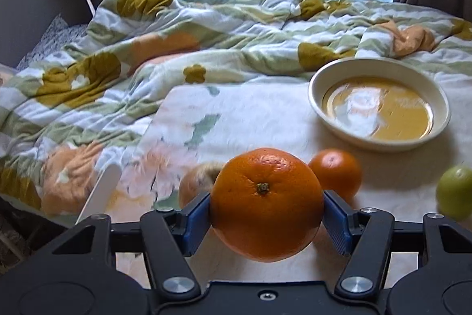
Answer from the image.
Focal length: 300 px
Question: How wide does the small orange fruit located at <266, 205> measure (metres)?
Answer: 0.051

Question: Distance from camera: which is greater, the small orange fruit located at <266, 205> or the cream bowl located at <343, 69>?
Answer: cream bowl

